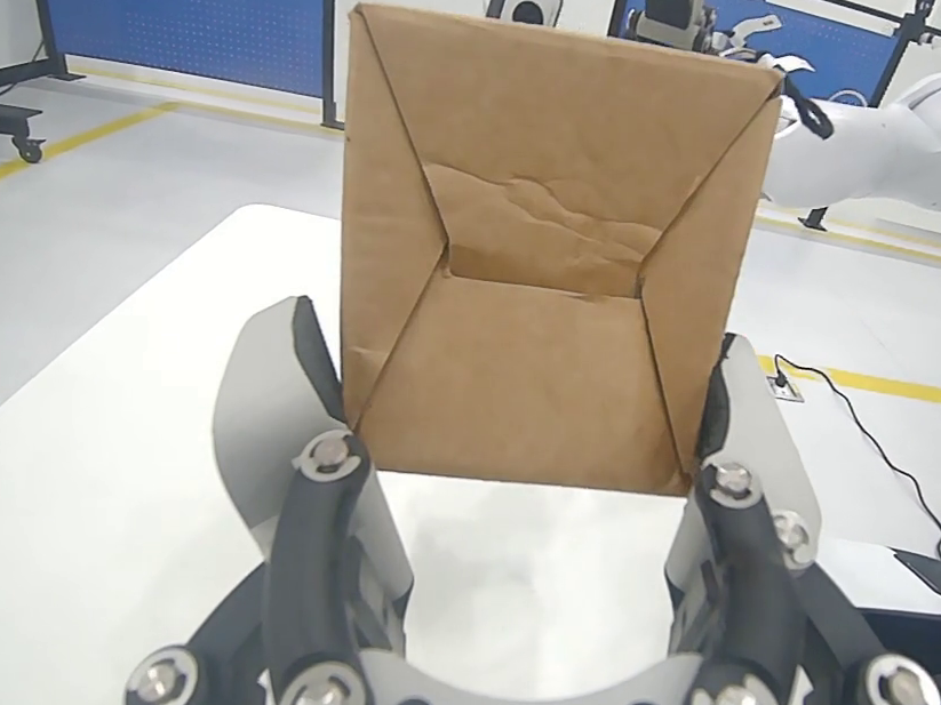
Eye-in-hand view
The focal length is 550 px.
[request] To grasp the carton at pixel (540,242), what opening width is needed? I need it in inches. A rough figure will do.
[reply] roughly 3in
